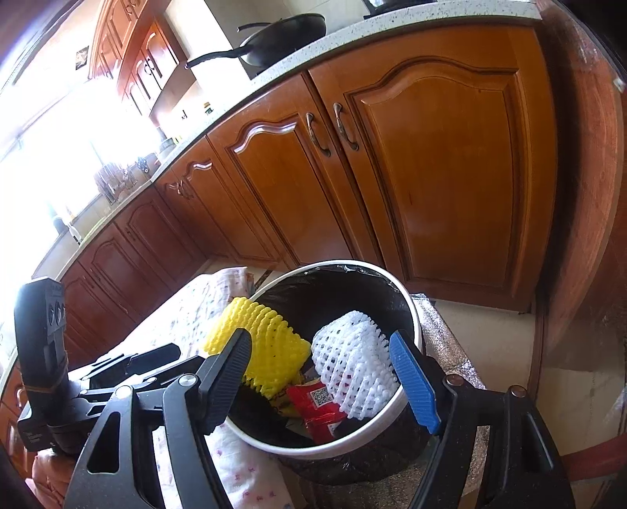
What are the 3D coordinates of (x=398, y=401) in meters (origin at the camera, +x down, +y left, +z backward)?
(0.085, -0.051, -0.130)

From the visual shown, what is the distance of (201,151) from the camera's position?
738mm

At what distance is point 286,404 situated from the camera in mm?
203

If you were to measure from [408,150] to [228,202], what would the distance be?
2.421 ft

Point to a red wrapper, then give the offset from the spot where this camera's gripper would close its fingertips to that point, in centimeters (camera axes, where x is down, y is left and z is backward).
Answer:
(317, 407), offset (8.3, 0.2, -5.2)

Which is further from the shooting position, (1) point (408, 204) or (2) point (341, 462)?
(1) point (408, 204)

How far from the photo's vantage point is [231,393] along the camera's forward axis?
8.6cm

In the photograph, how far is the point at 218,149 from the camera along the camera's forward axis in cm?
68.4

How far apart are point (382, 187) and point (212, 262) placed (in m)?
1.391

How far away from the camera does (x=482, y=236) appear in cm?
44.6

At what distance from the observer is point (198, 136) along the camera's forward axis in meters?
0.676

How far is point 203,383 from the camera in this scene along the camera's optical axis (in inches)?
2.94

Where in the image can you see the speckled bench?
[352, 39]

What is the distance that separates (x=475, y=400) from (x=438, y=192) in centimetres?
47.0

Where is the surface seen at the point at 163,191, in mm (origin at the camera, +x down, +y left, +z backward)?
(-474, 955, -1212)

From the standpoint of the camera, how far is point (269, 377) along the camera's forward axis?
0.198 meters

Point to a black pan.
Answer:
[285,37]

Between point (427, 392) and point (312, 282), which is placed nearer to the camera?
point (427, 392)

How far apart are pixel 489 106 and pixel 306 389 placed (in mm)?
472
